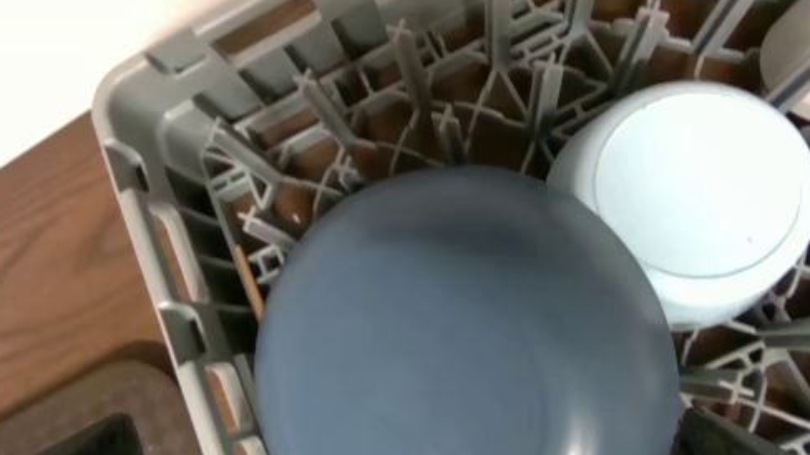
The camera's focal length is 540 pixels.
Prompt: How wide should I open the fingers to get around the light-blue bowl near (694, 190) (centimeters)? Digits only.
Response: 9.7

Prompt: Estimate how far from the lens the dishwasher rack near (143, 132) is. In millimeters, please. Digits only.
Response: 309

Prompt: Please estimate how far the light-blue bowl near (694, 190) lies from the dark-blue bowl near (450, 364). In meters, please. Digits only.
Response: 0.125

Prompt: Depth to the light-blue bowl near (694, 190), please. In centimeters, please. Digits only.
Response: 22.3

